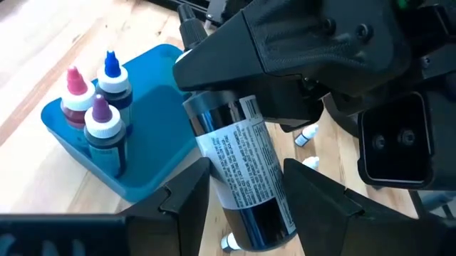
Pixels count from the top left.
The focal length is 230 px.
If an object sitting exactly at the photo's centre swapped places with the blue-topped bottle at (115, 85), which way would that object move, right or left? Left.
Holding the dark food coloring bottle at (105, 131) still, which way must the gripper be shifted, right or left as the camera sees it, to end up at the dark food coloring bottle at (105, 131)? Left.
